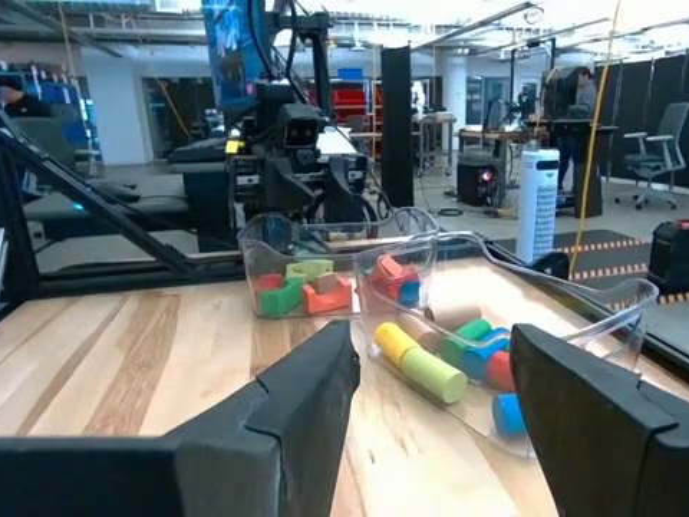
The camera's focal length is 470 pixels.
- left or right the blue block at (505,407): right
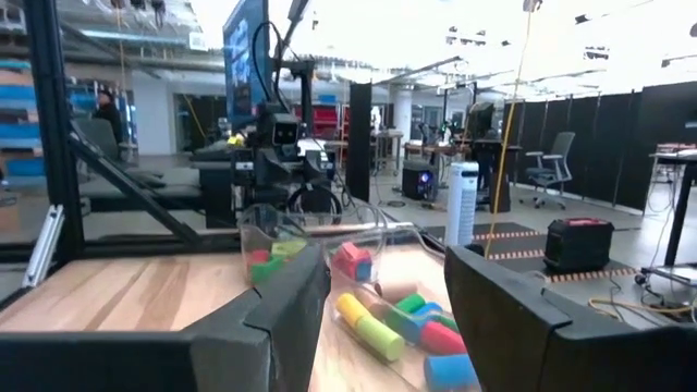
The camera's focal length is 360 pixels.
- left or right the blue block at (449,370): right
